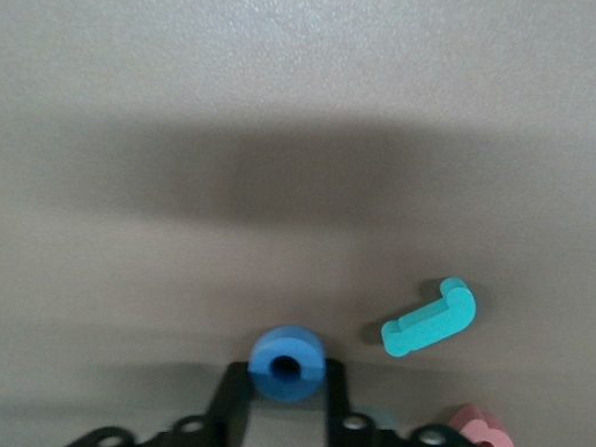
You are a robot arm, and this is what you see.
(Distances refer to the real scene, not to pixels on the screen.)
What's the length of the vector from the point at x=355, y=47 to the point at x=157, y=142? About 64 mm
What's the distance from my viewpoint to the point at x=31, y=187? About 139 mm
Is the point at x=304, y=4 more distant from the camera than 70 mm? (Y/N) Y
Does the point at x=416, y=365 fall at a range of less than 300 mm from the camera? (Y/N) Y
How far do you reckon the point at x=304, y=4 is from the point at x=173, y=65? About 40 mm
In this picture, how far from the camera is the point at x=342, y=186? About 137 mm
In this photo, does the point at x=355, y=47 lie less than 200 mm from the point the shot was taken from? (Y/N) Y
